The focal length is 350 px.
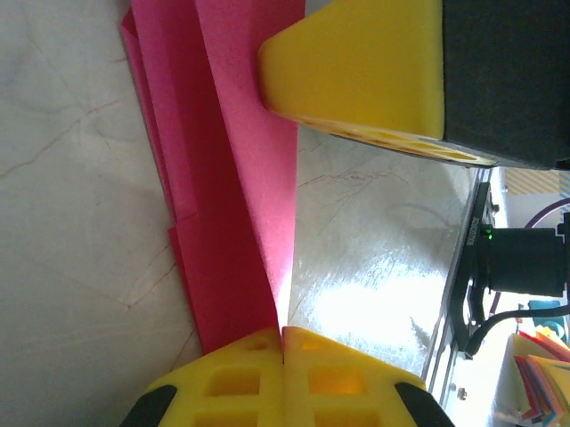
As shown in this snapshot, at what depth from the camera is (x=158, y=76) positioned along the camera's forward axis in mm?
73

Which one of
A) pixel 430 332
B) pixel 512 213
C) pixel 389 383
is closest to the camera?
pixel 389 383

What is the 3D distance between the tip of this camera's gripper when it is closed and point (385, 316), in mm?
97

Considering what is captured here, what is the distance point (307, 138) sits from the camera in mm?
122

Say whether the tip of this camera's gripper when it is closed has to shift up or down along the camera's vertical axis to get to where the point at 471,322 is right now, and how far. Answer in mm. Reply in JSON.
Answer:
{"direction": "down", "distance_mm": 57}

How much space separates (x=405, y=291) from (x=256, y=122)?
0.500 ft

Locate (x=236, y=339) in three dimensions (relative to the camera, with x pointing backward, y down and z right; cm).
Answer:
(-8.7, 3.1, -1.1)

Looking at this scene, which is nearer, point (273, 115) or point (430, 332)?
point (273, 115)

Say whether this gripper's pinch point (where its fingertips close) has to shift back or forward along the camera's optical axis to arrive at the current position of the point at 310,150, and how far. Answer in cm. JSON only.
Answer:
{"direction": "forward", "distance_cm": 3.0}

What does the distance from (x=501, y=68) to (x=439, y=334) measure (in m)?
0.230

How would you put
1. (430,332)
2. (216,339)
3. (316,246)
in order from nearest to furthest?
(216,339), (316,246), (430,332)

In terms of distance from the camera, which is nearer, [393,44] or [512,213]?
[393,44]

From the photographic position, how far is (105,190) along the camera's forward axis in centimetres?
6.7

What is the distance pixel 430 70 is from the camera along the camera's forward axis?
0.065 m

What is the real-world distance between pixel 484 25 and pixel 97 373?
98 mm

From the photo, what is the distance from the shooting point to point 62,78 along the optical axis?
0.200 ft

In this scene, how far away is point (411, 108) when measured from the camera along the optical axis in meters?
0.068

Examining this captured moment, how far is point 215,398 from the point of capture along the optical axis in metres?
0.060

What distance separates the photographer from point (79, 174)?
63 millimetres

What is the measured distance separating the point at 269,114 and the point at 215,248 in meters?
0.036

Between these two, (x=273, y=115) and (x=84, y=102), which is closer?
(x=84, y=102)

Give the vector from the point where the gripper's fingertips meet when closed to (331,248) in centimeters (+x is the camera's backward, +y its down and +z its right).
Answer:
(-4.1, -2.2, 1.9)

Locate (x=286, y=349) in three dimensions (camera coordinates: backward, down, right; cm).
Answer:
(-7.7, 3.0, 0.1)

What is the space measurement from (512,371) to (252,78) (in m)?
0.694

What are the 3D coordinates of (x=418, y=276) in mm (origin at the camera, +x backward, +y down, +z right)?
(-216, 38, 86)

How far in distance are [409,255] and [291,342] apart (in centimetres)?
14.3

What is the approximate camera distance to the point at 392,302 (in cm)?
18.1
